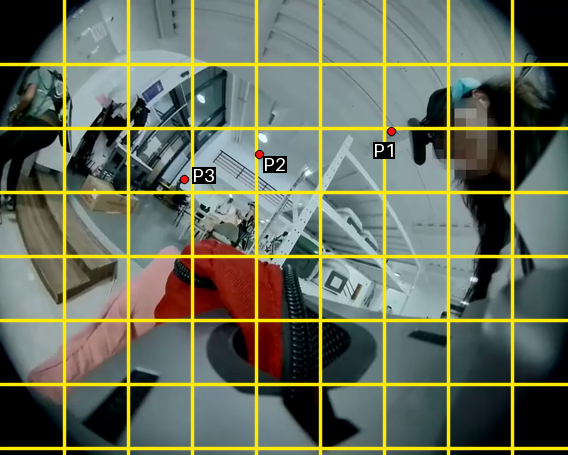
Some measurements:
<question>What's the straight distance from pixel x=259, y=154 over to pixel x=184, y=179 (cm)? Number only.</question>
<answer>345</answer>
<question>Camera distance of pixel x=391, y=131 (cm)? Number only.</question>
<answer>105</answer>
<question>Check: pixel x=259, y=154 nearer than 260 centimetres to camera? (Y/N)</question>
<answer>N</answer>
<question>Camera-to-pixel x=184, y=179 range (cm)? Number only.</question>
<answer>406</answer>
